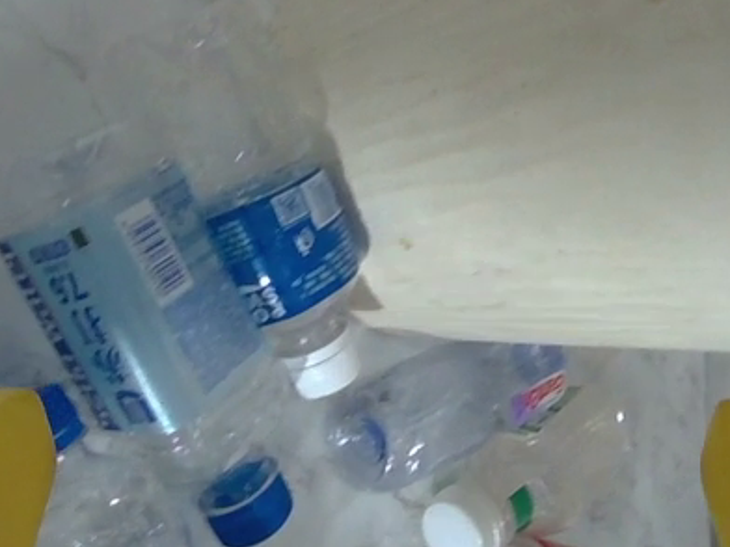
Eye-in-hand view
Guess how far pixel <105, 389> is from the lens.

9.5 inches.

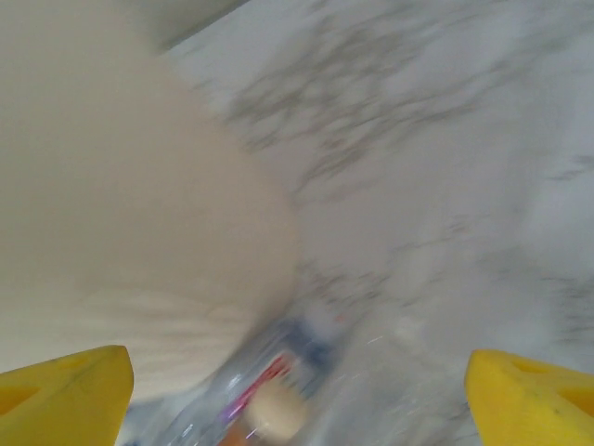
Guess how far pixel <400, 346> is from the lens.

10.1 inches.

